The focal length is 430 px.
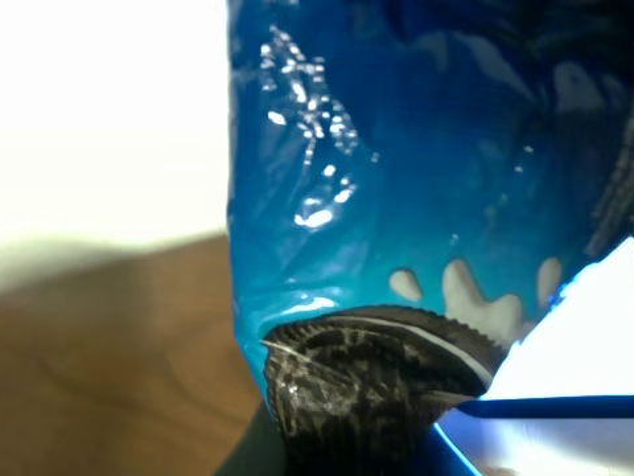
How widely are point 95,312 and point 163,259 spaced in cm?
9.7

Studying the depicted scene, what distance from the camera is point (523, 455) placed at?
0.432 ft

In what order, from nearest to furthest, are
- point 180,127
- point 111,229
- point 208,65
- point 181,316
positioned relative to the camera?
point 208,65 → point 180,127 → point 181,316 → point 111,229

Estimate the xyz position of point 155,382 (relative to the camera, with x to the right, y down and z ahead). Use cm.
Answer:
(-12.5, 11.2, 33.3)

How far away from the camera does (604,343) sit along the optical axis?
4.87 inches

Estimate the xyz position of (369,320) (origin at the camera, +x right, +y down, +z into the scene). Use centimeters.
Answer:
(0.8, 1.3, 6.5)

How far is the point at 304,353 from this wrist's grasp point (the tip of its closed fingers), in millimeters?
33

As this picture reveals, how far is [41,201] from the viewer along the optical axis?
1.137 feet

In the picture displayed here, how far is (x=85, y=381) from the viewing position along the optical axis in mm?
386

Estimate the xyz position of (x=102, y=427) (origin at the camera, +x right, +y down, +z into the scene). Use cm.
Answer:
(-17.3, 15.3, 34.9)

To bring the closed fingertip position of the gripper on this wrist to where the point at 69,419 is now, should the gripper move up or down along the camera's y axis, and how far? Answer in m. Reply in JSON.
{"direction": "down", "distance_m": 0.124}

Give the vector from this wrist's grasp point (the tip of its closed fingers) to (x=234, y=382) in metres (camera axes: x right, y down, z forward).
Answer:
(-0.058, 0.063, 0.194)

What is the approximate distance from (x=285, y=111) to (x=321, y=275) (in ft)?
0.080

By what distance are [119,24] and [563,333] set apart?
0.659 feet

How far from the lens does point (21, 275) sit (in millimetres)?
533

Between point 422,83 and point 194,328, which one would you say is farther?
point 194,328

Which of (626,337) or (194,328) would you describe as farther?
(194,328)

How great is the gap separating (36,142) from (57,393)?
25.5cm

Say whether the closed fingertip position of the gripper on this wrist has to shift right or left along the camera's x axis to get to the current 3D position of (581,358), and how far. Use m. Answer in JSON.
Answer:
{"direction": "right", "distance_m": 0.078}

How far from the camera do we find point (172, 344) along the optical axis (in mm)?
339

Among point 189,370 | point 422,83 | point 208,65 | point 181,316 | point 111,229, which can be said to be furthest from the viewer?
point 111,229

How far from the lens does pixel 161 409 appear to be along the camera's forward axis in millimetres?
318

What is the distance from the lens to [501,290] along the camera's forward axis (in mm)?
63

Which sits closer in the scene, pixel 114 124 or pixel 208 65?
pixel 208 65

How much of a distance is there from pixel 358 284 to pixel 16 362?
1.768 feet

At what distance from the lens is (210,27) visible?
0.171m

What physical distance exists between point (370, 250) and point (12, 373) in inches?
21.38
